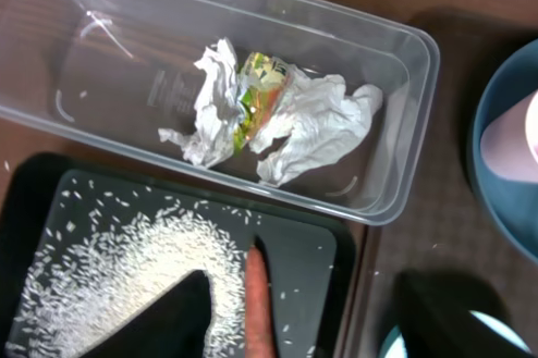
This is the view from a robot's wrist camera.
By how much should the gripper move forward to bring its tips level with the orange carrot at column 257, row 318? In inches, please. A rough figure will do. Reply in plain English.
In the pointing direction, the distance still to close between the jaws and the orange carrot at column 257, row 318 is 5 inches.
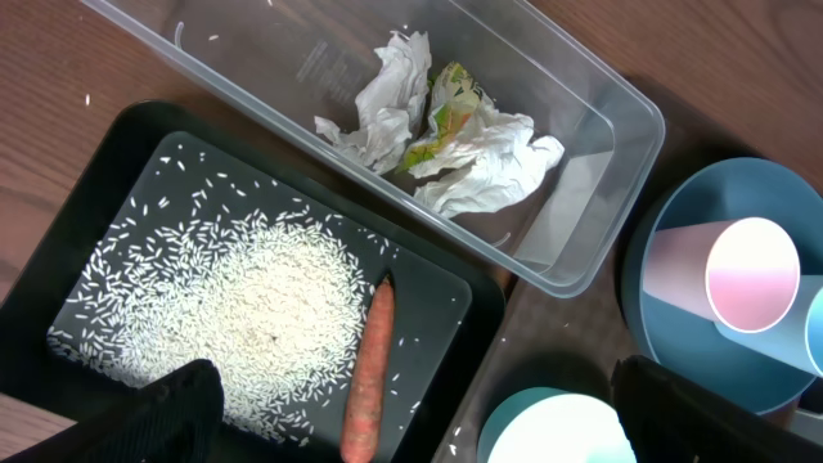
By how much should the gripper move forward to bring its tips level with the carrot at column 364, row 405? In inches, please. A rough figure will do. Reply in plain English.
In the pointing direction, the distance still to close between the jaws and the carrot at column 364, row 405 is 5 inches.
